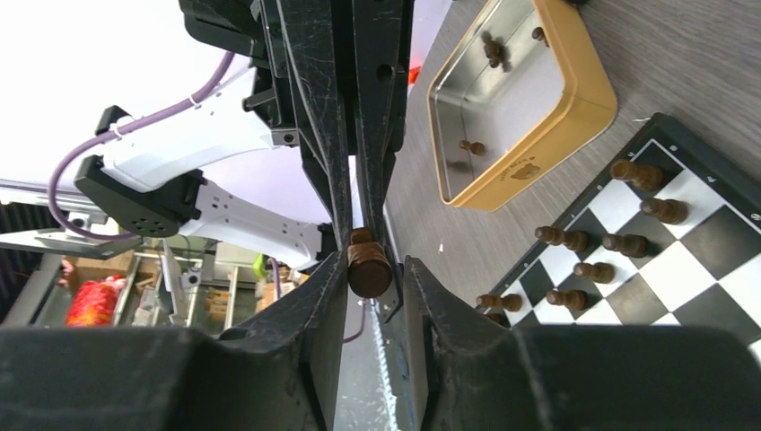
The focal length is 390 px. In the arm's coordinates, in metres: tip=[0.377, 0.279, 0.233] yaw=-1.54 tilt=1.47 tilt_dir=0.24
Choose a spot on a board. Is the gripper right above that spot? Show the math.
Board: pixel (690, 286)
Spot straight below the gripper: (374, 260)
Gap right in the picture ≈ 0.006 m
Gap up in the picture ≈ 0.013 m (as if seen from straight overhead; perspective puts the point's pixel below the landing spot)
Picture right, in the arm's axes = (cos(yaw), sin(yaw)) = (cos(-1.54), sin(-1.54)) = (0.031, -1.000)
Picture up, in the arm's axes = (-sin(yaw), cos(yaw)) = (1.000, 0.031)
Move = gap right × picture right + gap up × picture up = 0.006 × (0.031, -1.000) + 0.013 × (1.000, 0.031) = (0.013, -0.006) m
Target = tip + move = (0.377, 0.279) + (0.013, -0.006) = (0.390, 0.273) m
Distance to move = √(0.013² + (-0.006)²) = 0.014 m
Lined up (within 0.02 m)? 0.014 < 0.02, so yes
